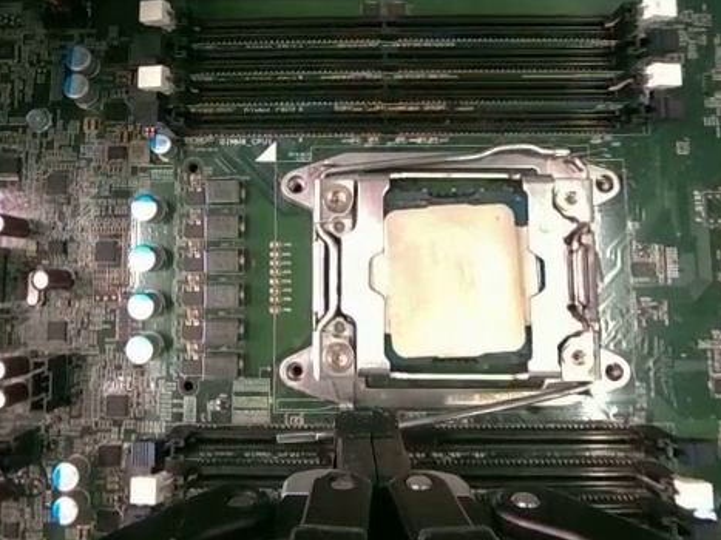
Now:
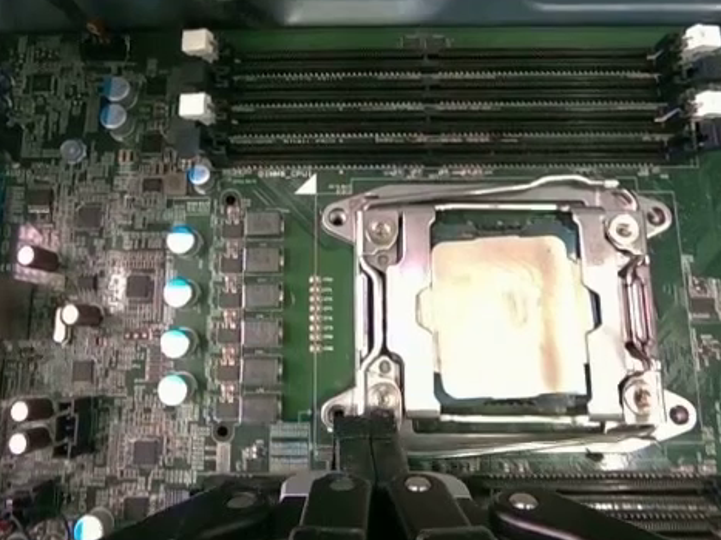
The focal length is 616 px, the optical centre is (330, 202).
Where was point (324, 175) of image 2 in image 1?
[284, 143]
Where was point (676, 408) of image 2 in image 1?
[612, 365]
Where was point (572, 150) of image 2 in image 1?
[525, 118]
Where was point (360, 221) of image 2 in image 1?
[317, 189]
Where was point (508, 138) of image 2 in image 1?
[464, 105]
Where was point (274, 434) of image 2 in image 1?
[236, 388]
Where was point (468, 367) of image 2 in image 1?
[417, 329]
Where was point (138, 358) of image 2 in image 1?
[108, 319]
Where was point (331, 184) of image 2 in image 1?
[291, 152]
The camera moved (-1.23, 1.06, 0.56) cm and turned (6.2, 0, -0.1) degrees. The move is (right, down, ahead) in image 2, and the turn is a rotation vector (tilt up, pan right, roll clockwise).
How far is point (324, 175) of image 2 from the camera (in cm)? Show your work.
Same point in image 1: (284, 143)
Lens distortion: small
With the camera's turn undone = (284, 143) rotated by (-6.2, 0, 0.1) degrees = (284, 210)
Parallax in x = 284 - 324 = -40 px
Pixels from centre = 284 - 330 = -46 px
Depth = (focal length · move right - pixels from centre · move ahead) / parallax = (616 · (-1.23) - (-46) · 0.56) / (-40) = (-757.68 - (-25.76)) / (-40) = -731.92 / (-40) = 18.3 cm
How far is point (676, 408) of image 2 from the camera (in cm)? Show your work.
Same point in image 1: (612, 365)
Lens distortion: small
With the camera's turn undone = (612, 365) rotated by (-6.2, 0, 0.1) degrees = (622, 439)
Parallax in x = 622 - 676 = -54 px
Pixels from centre = 622 - 330 = 292 px
Depth = (focal length · move right - pixels from centre · move ahead) / parallax = (616 · (-1.23) - 292 · 0.56) / (-54) = (-757.68 - 163.52) / (-54) = -921.2 / (-54) = 17.1 cm
